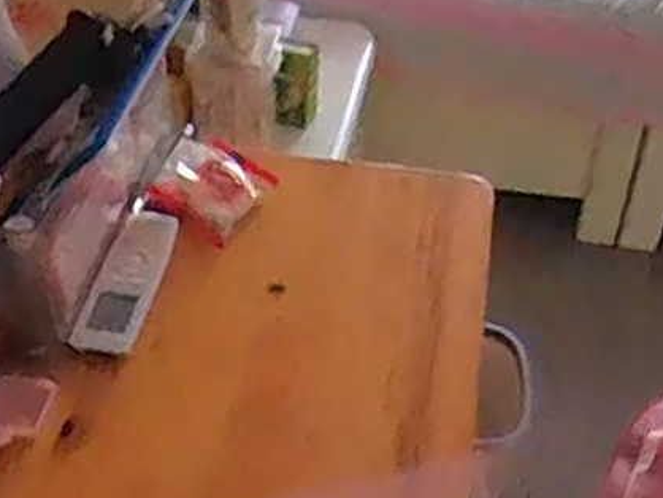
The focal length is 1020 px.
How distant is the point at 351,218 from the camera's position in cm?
96.4

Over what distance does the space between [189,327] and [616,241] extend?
152.1 cm

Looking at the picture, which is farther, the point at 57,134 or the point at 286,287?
the point at 286,287

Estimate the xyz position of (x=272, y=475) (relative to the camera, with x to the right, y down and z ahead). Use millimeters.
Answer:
(-46, 173, 782)

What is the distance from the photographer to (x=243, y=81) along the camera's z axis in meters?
1.375

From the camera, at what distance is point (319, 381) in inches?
34.07

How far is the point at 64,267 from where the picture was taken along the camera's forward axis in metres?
0.830

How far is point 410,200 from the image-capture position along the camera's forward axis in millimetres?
999

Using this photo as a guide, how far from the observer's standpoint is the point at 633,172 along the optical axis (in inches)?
78.83

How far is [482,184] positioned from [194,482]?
17.90 inches

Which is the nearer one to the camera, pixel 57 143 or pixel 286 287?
pixel 57 143

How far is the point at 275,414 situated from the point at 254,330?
0.283 feet

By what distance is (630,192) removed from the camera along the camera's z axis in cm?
204.9

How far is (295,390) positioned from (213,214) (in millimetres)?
199

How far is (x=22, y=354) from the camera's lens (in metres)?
0.790

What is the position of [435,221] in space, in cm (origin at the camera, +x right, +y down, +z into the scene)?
(9.6, -2.6, 93.8)

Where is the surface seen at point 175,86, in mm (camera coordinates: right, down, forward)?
(-220, -229, 1438)

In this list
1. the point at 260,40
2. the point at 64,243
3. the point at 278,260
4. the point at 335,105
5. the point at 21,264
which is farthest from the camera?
the point at 335,105

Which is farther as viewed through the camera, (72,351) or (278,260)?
(278,260)

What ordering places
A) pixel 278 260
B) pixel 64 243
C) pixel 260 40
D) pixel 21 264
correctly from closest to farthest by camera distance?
pixel 21 264, pixel 64 243, pixel 278 260, pixel 260 40

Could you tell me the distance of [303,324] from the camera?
902mm

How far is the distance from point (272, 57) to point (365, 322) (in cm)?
67.8
